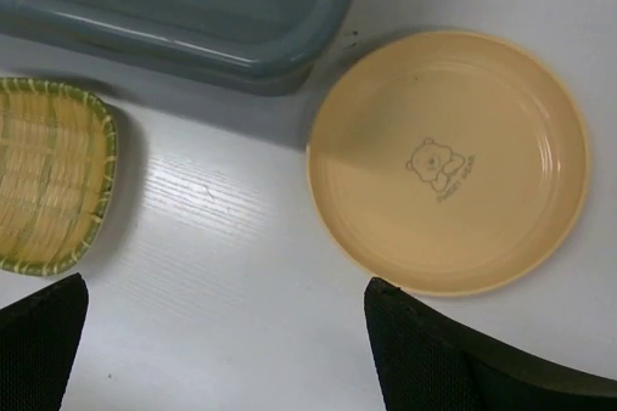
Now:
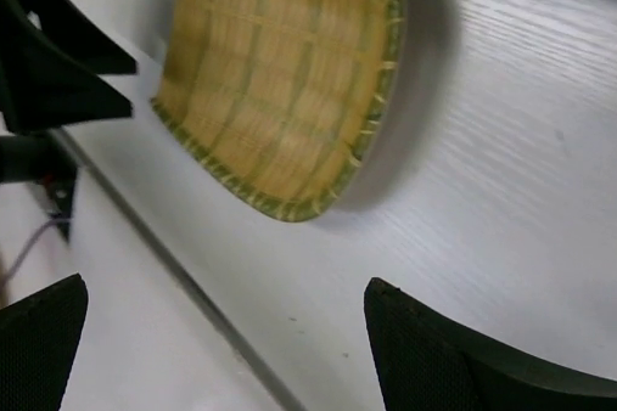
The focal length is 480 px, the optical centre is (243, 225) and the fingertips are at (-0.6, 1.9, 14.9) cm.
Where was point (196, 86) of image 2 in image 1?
out of view
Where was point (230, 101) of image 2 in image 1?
out of view
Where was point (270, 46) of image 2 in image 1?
[17, 159]
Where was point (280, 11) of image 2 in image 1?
[24, 135]
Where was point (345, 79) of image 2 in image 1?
[80, 175]
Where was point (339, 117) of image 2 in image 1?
[79, 199]
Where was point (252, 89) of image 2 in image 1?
[3, 190]
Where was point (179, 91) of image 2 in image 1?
out of view
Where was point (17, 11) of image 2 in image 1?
out of view
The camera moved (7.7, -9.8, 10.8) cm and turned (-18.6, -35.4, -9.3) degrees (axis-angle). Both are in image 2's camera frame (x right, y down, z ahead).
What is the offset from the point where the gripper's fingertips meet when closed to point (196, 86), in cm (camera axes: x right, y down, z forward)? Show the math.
Match in image 1: out of view, so can't triangulate
Depth ≈ 36.9 cm
Right of the camera = (x - centre x) · depth / focal length = (196 - 243) · 36.9 / 480 = -3.6 cm
Down from the camera = (y - centre y) · depth / focal length = (86 - 225) · 36.9 / 480 = -10.7 cm
From the fingertips = (right, down, depth) - fingertips = (-3.6, -10.7, 36.9) - (-0.6, 1.9, 14.9) = (-3.0, -12.6, 22.0) cm
Is that point where the fingertips would close? no
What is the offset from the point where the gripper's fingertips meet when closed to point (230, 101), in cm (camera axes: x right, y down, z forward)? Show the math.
Match in image 1: out of view, so can't triangulate
Depth ≈ 35.1 cm
Right of the camera = (x - centre x) · depth / focal length = (230 - 243) · 35.1 / 480 = -1.0 cm
Down from the camera = (y - centre y) · depth / focal length = (101 - 225) · 35.1 / 480 = -9.1 cm
From the fingertips = (right, down, depth) - fingertips = (-1.0, -9.1, 35.1) - (-0.6, 1.9, 14.9) = (-0.4, -11.0, 20.2) cm
Is that point where the fingertips would close? no
